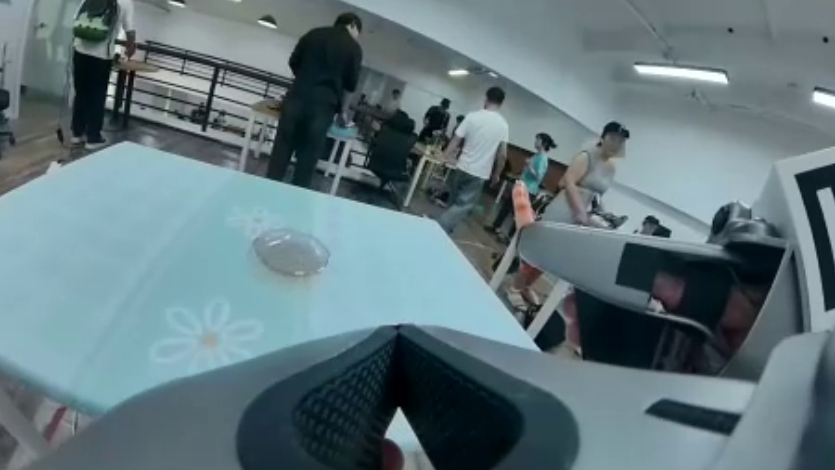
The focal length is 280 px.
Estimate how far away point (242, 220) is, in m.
0.624
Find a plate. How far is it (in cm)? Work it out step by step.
Location: (290, 253)
Edge pixels: (255, 251), (327, 251)
Apparent size = 327 - 255 = 72 px
True size ≈ 15.0 cm
Depth = focal length × true size / apparent size = 280 × 15.0 / 72 = 58.3 cm
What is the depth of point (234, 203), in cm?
67.6
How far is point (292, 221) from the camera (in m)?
0.705
